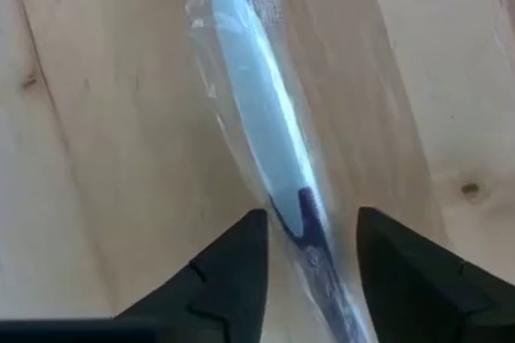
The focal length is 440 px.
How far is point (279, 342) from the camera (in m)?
0.117
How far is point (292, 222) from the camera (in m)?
0.100
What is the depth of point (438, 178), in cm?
11.3
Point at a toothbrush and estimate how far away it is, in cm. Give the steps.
Pixel: (263, 100)
Edge pixels: (261, 178), (311, 163)
Span in the image = sqrt((311 - 261)**2 + (178 - 163)**2) = 52 px
True span ~ 1.2 cm
Distance = focal length * true span / span in the image = 440 * 1.2 / 52 = 10.2 cm
